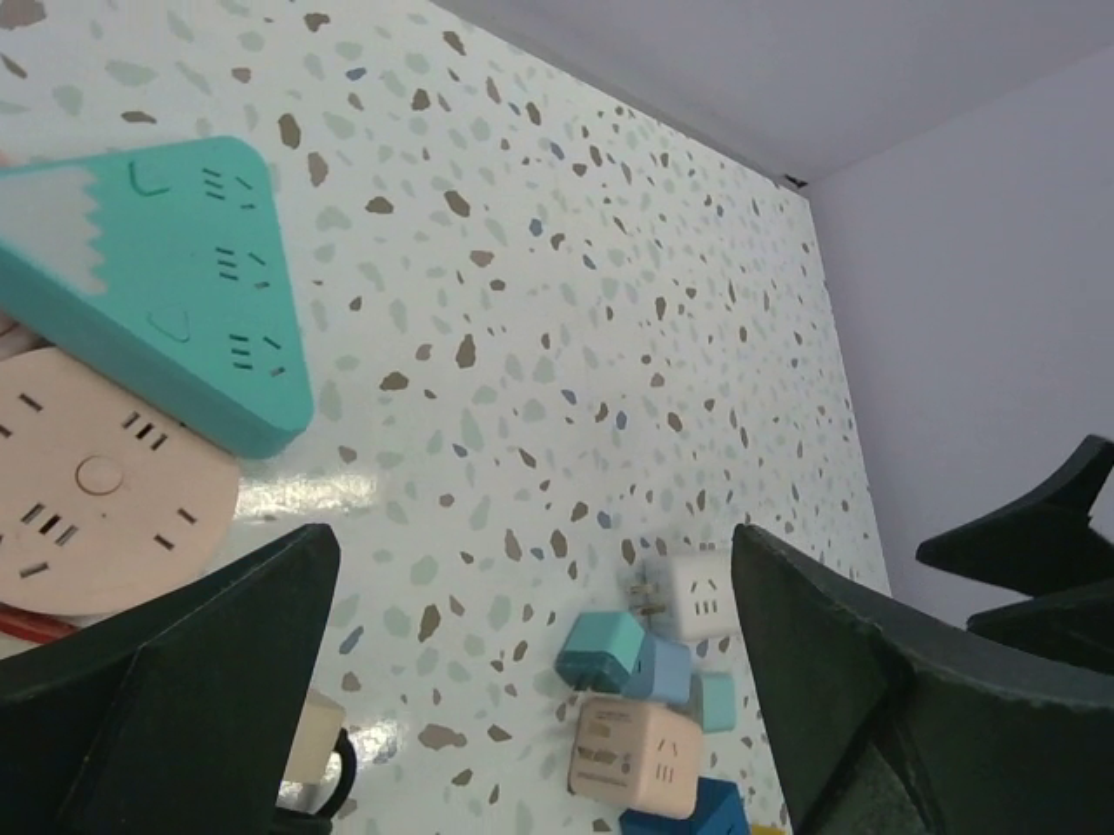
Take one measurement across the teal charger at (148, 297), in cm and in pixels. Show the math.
Real size ≈ 10.2 cm
Edges: (127, 152), (165, 410)
Apparent size = √((165 − 127)² + (410 − 152)²) = 261 px
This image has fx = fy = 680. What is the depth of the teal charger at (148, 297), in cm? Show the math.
Depth = focal length × real size ÷ apparent size = 680 × 10.2 ÷ 261 = 26.6 cm
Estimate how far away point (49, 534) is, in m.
0.233
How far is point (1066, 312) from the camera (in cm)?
74.5
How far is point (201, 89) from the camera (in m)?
0.335
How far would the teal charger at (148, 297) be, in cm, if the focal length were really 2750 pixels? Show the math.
Depth = focal length × real size ÷ apparent size = 2750 × 10.2 ÷ 261 = 107.5 cm
